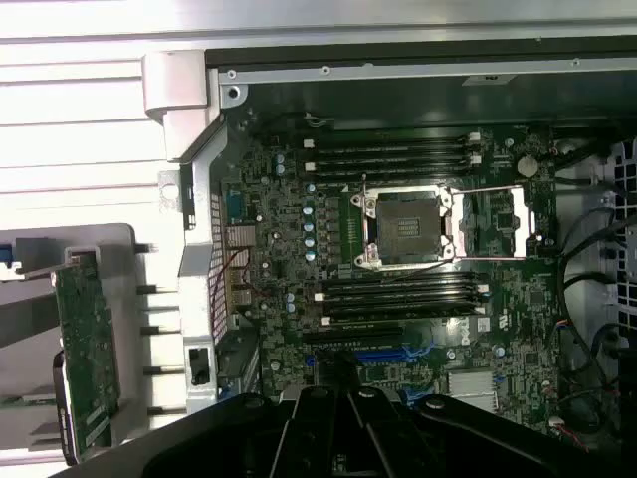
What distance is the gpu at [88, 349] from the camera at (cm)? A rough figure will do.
Approx. 31 cm.
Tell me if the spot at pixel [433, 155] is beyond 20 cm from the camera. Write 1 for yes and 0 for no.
1
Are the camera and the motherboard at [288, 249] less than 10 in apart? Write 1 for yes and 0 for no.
0
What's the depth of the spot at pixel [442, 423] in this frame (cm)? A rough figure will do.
Approx. 9 cm.
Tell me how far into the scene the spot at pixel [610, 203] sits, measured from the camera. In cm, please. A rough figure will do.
Approx. 37 cm.
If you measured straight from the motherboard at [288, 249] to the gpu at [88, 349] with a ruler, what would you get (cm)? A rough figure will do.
Approx. 18 cm.
